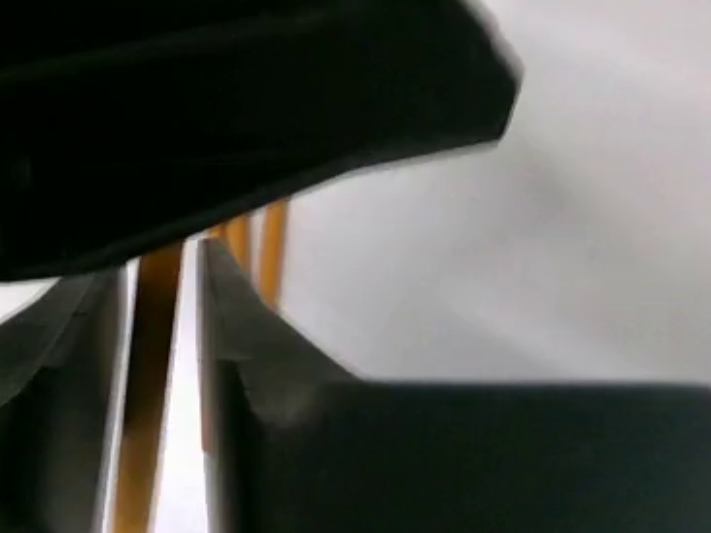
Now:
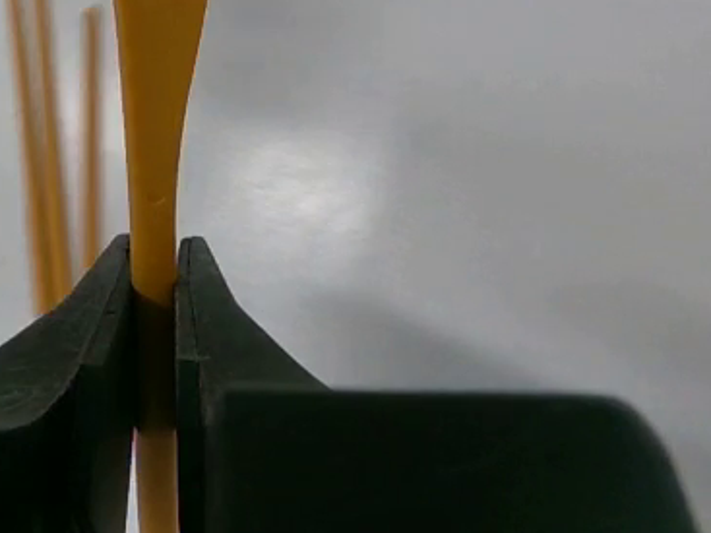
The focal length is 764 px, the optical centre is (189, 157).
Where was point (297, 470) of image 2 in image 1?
on the gripper
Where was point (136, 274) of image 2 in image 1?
on the gripper
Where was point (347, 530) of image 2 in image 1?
on the gripper
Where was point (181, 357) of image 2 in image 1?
on the gripper
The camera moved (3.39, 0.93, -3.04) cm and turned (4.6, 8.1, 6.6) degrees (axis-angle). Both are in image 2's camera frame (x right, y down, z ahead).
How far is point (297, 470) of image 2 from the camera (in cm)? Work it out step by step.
Same point in image 1: it moves with the camera, so can't triangulate
Estimated depth ≈ 3.1 cm
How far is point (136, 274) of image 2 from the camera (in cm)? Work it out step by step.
Same point in image 1: it moves with the camera, so can't triangulate
Estimated depth ≈ 11.6 cm
